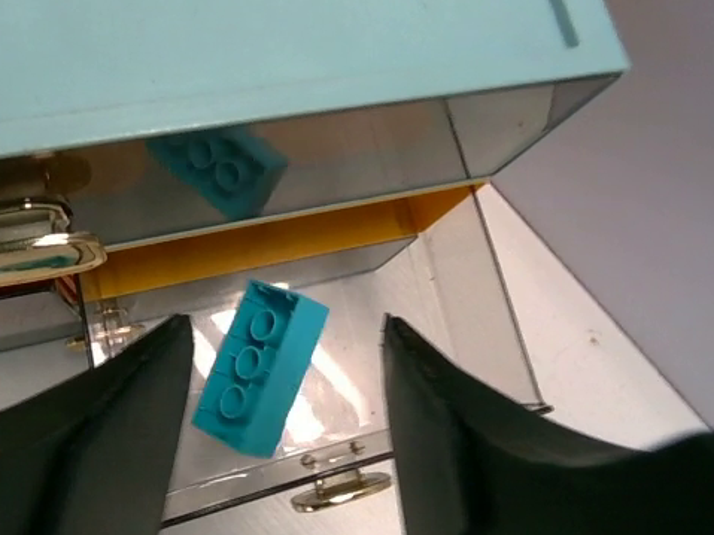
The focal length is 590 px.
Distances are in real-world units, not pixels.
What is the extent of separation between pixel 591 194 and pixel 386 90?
0.854ft

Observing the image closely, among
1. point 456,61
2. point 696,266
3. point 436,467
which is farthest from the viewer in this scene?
point 696,266

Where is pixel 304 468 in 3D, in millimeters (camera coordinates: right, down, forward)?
(-20, 75, 215)

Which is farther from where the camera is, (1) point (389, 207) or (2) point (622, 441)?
(2) point (622, 441)

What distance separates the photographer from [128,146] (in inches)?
4.84

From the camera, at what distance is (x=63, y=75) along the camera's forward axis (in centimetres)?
11.8

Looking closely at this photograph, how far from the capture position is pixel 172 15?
12.8 cm

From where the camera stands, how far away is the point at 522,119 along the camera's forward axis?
0.175 meters

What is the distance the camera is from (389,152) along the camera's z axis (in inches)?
6.73

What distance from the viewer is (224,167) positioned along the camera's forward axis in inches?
5.80

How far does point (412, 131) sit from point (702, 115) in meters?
0.192

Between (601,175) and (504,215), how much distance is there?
0.267 feet

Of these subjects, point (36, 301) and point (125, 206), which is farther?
point (36, 301)

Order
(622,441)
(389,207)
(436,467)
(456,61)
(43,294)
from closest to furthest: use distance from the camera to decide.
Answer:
(436,467)
(456,61)
(43,294)
(389,207)
(622,441)

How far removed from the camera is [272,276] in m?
0.331

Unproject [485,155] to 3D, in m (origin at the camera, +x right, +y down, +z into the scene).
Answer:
(0.043, -0.038, 0.200)

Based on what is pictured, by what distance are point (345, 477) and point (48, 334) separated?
176 mm

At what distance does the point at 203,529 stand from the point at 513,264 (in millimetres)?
258

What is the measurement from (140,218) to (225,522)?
0.218 metres

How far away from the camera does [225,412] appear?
8.85 inches

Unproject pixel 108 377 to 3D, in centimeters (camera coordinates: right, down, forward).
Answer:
(-4.3, 1.9, 9.8)

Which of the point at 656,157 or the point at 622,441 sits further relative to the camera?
the point at 622,441

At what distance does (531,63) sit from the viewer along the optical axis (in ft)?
0.496
